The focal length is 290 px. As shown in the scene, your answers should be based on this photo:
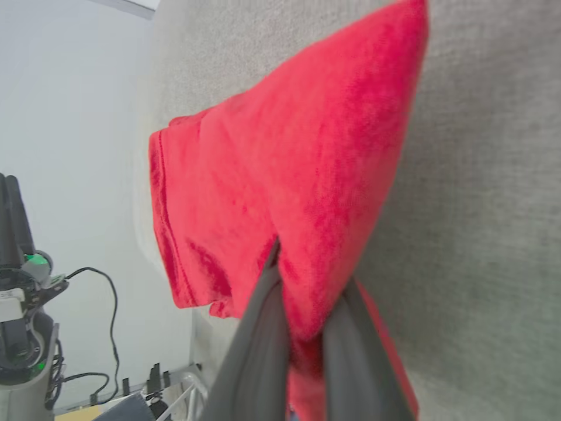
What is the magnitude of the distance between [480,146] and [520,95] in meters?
0.02

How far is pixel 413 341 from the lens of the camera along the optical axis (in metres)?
0.12

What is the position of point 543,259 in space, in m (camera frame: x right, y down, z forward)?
(0.085, 0.016, 0.084)

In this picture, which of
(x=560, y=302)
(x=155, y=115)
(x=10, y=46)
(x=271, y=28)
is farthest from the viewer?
(x=10, y=46)

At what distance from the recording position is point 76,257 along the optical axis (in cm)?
81.9

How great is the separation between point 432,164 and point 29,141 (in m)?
0.99

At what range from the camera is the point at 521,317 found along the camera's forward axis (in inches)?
3.53

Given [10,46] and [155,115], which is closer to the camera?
[155,115]

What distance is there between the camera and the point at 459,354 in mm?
107

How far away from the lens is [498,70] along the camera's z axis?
92 mm

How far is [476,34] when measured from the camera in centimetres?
9.7

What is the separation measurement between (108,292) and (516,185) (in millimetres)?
999

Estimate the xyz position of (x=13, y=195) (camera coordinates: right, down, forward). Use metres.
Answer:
(-0.248, -0.014, 0.274)

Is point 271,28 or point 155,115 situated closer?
point 271,28

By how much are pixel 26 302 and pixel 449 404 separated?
319mm

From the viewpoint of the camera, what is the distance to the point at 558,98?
7.9 cm

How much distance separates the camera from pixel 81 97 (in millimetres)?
856

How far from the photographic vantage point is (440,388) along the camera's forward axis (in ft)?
0.38

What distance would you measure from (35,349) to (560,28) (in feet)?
1.39

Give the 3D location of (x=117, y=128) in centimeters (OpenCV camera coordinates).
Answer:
(-46.8, -23.7, 84.9)

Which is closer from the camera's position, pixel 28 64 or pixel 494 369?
pixel 494 369

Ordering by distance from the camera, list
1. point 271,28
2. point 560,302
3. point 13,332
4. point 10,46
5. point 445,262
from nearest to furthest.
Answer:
1. point 560,302
2. point 445,262
3. point 271,28
4. point 13,332
5. point 10,46

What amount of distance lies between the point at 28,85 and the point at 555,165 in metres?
1.09
